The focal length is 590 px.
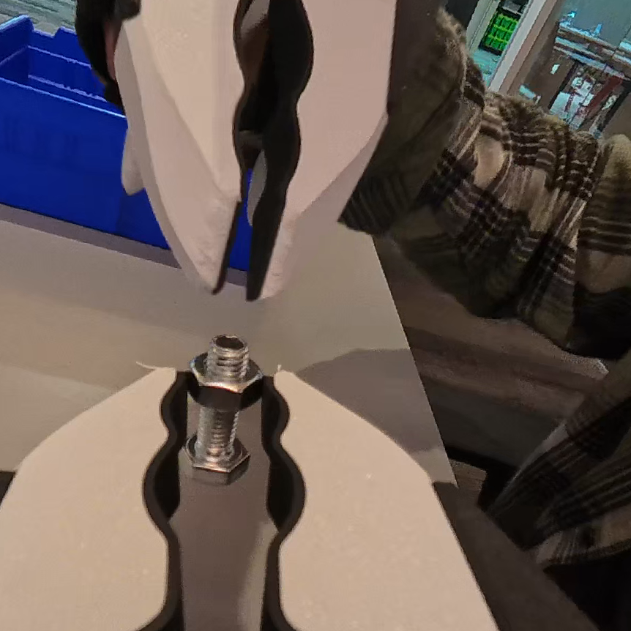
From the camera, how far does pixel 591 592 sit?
34.6cm

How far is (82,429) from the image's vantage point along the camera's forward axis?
9.8 centimetres

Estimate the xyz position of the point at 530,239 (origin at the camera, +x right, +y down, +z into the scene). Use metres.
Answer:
(0.126, -0.039, 0.397)

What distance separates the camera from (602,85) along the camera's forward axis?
364.1 cm

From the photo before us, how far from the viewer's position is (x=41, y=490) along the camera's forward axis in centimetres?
8.2

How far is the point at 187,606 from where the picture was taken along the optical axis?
25.2 centimetres

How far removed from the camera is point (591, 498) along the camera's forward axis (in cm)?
37.5

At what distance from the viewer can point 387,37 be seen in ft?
0.534

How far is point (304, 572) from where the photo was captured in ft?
0.242

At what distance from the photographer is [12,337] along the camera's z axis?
1.195 ft

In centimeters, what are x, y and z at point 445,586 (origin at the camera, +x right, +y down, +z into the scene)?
(1.7, 3.6, 7.5)
